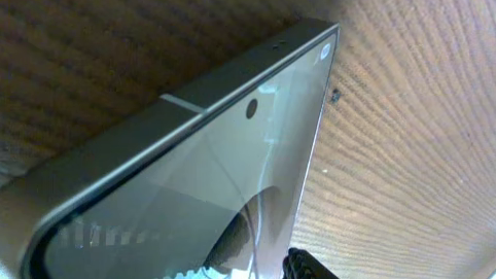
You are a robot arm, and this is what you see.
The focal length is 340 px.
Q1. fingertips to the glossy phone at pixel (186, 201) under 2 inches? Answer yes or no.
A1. Yes

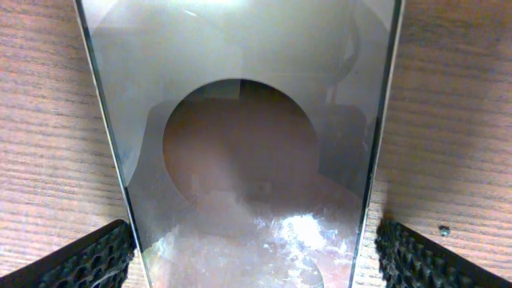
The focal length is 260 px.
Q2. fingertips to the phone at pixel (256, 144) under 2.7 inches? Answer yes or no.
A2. Yes

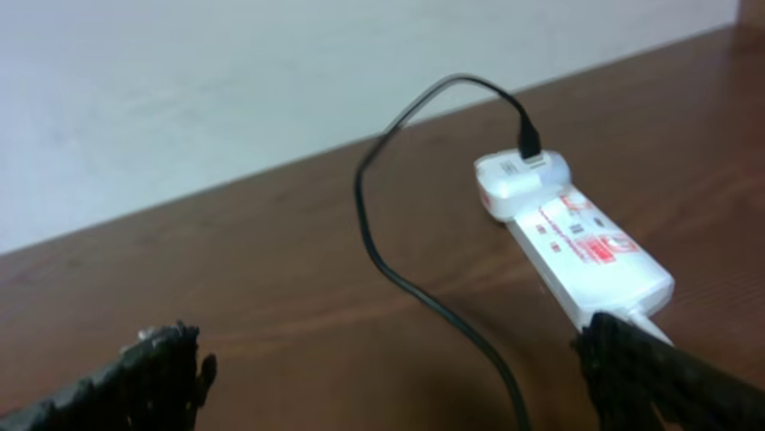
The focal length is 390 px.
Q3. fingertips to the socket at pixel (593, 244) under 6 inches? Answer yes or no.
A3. No

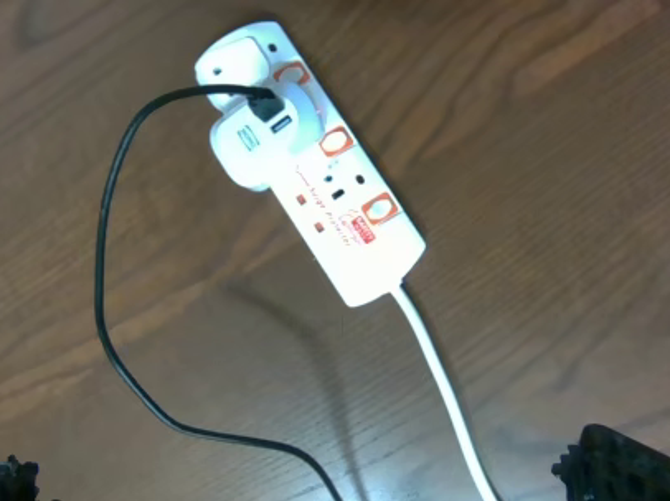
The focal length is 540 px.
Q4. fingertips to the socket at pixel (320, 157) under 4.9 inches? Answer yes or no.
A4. No

